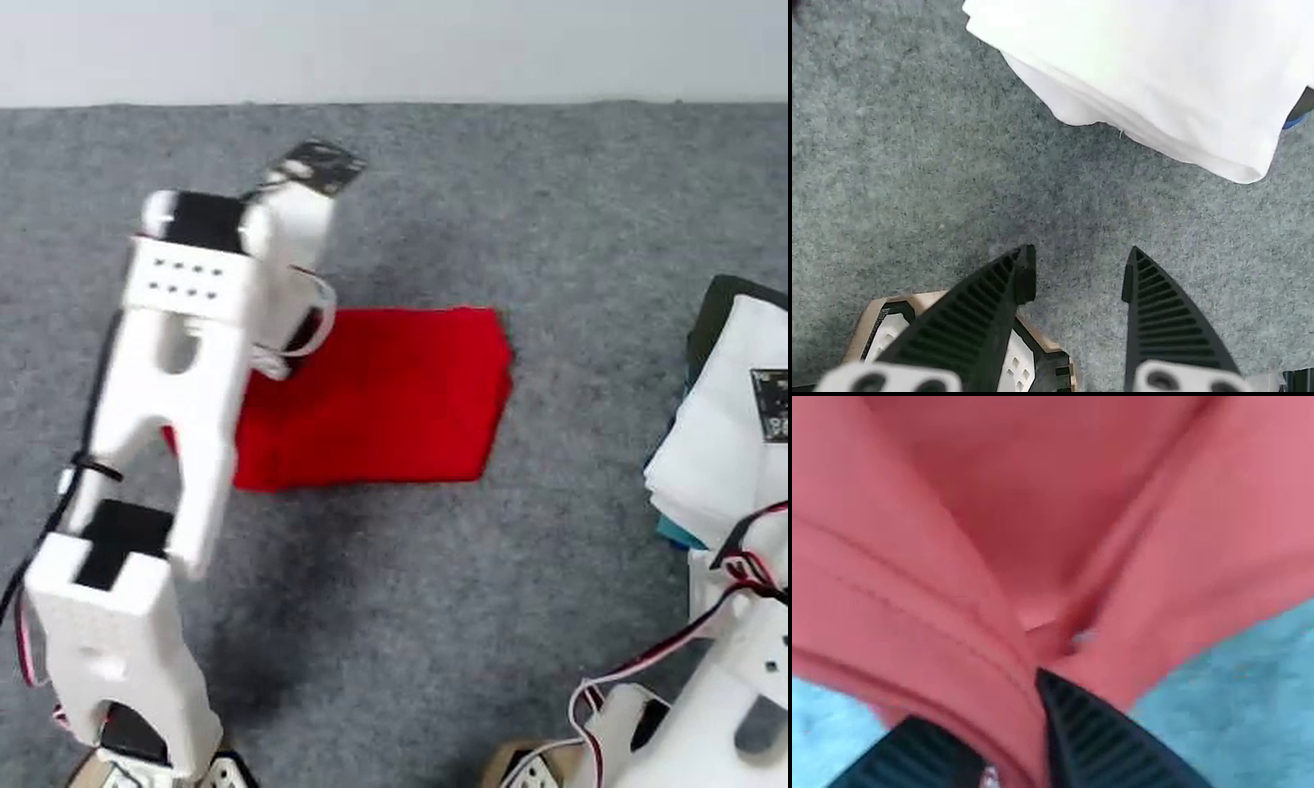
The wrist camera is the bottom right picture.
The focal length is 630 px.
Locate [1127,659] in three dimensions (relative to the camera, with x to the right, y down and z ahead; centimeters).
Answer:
(2.2, 2.0, 18.5)

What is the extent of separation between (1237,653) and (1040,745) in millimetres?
116

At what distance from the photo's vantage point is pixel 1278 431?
17.5 cm

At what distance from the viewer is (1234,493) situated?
17.9 cm

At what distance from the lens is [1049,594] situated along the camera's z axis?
191mm

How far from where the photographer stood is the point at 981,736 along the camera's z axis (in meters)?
0.108

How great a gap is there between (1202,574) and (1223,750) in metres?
0.075

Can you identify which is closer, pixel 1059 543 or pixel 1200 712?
pixel 1059 543

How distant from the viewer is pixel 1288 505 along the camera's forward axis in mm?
179

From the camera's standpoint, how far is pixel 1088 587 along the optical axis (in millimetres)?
187

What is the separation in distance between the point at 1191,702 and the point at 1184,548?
6.3cm

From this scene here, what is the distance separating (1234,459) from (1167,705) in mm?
88

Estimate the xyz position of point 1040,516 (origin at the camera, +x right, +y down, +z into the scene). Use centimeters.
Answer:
(-0.4, -2.2, 18.4)

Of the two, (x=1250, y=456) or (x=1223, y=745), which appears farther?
(x=1223, y=745)

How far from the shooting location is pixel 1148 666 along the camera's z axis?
188 mm

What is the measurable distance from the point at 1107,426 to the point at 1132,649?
0.065 m

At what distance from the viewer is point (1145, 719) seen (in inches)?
8.67

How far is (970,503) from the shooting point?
0.602ft

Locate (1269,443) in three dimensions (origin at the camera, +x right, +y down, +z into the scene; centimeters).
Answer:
(6.1, -4.2, 17.6)

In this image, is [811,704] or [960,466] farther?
[811,704]

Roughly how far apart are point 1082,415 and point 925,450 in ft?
0.150
